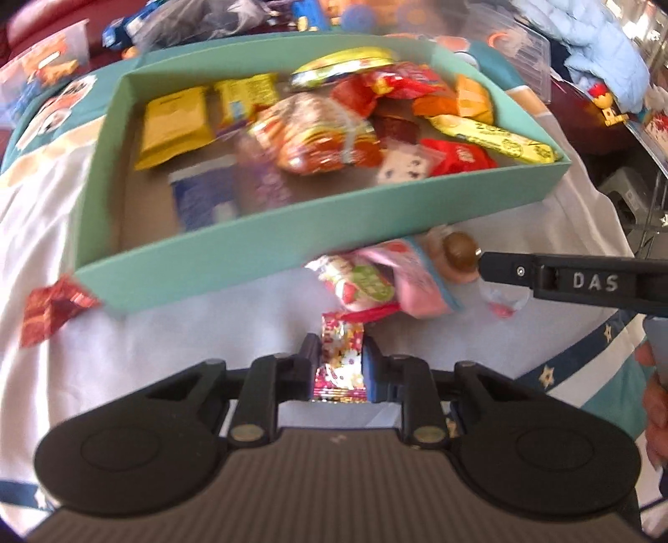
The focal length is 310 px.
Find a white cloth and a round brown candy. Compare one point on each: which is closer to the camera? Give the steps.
White cloth: pixel (103, 355), depth ≈ 14.8 cm
Round brown candy: pixel (460, 247), depth ≈ 20.7 cm
Comparison: 14.8 < 20.7
Answer: white cloth
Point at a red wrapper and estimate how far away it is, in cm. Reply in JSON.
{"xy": [462, 157], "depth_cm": 23.8}
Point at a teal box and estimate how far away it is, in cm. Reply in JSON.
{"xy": [249, 247], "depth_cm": 15.7}
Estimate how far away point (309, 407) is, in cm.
15.4
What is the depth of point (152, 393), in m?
0.070
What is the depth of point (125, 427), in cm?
5.1
